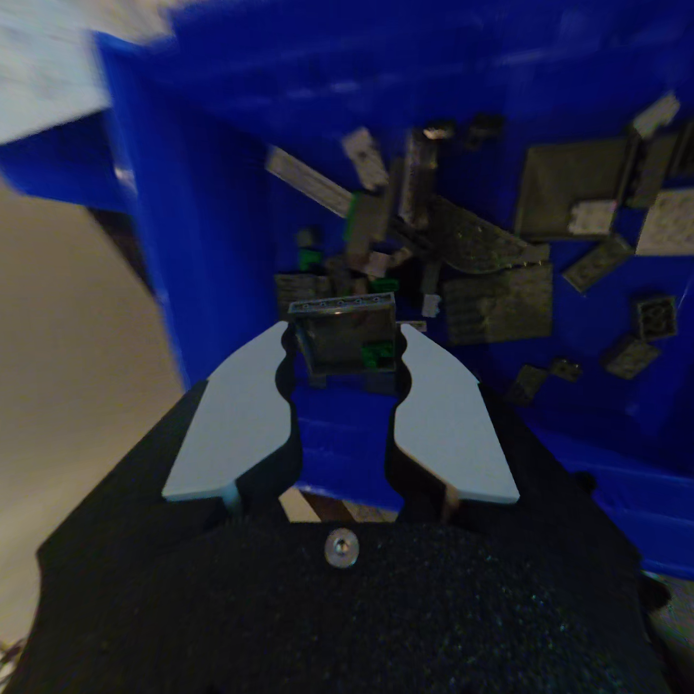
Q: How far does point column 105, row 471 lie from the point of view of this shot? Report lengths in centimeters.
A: Approximately 34.3 centimeters.
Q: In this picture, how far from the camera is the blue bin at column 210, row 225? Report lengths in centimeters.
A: Maybe 16.7 centimeters.
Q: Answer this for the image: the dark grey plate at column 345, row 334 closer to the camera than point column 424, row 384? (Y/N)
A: N
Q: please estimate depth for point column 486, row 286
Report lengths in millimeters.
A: 192 millimeters or so.
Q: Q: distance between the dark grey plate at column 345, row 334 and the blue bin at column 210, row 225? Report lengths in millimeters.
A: Around 102 millimeters, point to point.
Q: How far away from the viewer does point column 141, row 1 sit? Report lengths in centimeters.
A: Maybe 15.1 centimeters.
